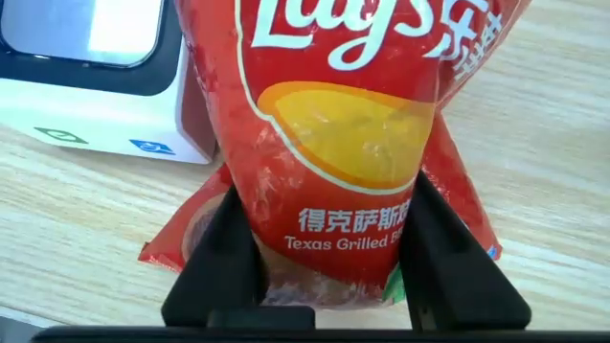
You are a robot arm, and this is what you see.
Estimate how far from the lens the held chip bag near (333,143) is. Tell me briefly.
=> Maybe 6.7 cm.
Depth of the scanner box near (95,85) from the viewer? Tell me briefly.
=> Roughly 12.6 cm.
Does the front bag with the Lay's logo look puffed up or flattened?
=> Puffed up
At what distance from the camera does the spot at (216,264) appear? Tell me briefly.
=> Around 7.7 cm.
How far off is the held chip bag near (333,143) from the scanner box near (95,85)? Tell me briefly.
=> ~11.1 cm
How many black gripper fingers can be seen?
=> Two
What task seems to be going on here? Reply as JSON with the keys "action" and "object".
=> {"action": "picking up or moving", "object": "red Lay's chip bag"}
